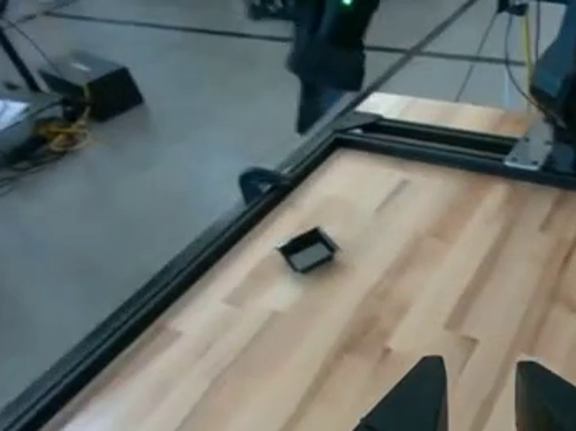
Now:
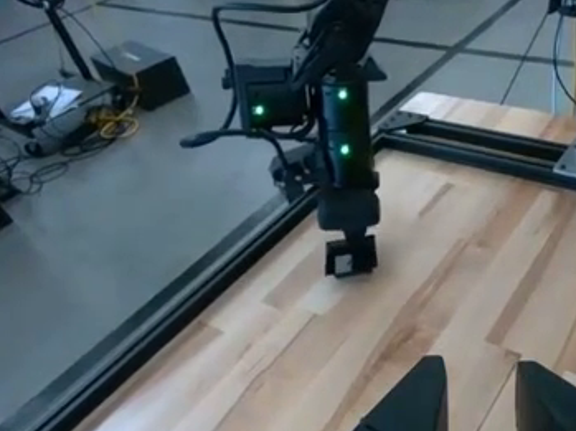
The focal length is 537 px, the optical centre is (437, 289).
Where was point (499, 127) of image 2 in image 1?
[452, 124]
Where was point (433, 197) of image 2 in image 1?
[389, 193]
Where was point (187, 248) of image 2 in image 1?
[147, 260]
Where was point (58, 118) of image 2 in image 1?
[4, 131]
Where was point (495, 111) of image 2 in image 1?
[449, 108]
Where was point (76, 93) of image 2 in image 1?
[23, 105]
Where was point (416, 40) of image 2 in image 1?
[375, 44]
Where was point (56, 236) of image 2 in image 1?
[8, 254]
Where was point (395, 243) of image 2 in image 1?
[353, 239]
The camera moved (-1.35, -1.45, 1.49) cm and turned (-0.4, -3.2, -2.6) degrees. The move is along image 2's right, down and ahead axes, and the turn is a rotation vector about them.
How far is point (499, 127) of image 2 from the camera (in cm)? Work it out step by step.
In image 1: (452, 124)
Lens distortion: small
Corrected for the turn = (452, 124) rotated by (0.4, 3.2, 2.6) degrees = (490, 121)
Parallax in x = 490 - 499 = -9 px, too small to triangulate
Estimated depth ≈ 83.6 cm
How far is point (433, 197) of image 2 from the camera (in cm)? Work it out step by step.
In image 1: (389, 193)
Lens distortion: small
Corrected for the turn = (389, 193) rotated by (0.4, 3.2, 2.6) degrees = (424, 188)
Parallax in x = 424 - 433 = -9 px, too small to triangulate
Estimated depth ≈ 73.7 cm
